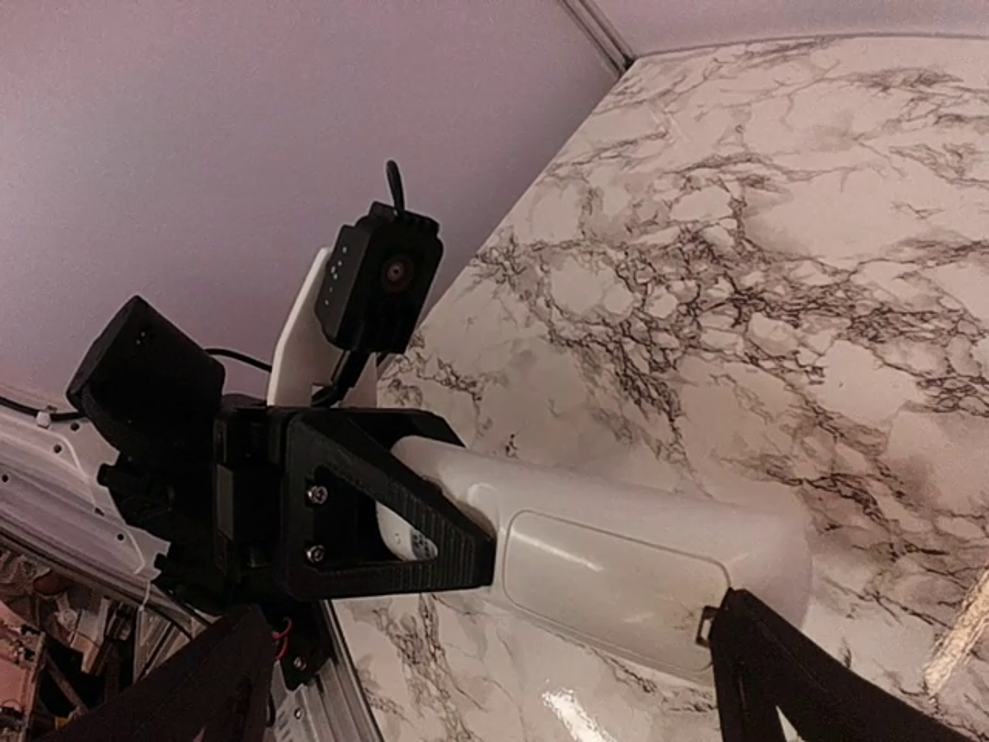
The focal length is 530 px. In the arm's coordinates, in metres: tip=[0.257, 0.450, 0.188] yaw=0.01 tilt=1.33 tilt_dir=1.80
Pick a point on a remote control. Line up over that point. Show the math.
Remote control: pixel (620, 557)
Spot straight below the gripper: (603, 662)
Error right in the image ≈ 0.016 m
Error up in the image ≈ 0.020 m
Image right, in the arm's axes = (cos(yaw), sin(yaw)) = (cos(0.01), sin(0.01)) = (1.000, 0.010)
Image up, in the arm's axes = (-sin(yaw), cos(yaw)) = (-0.010, 1.000)
Move = error right × image right + error up × image up = 0.016 × (1.000, 0.010) + 0.020 × (-0.010, 1.000) = (0.016, 0.020) m
New position = tip + move = (0.257, 0.450) + (0.016, 0.020) = (0.273, 0.470) m
Length of the move = √(0.016² + 0.020²) = 0.026 m
Lined up already (within 0.02 m)? 0.026 ≥ 0.02, so no
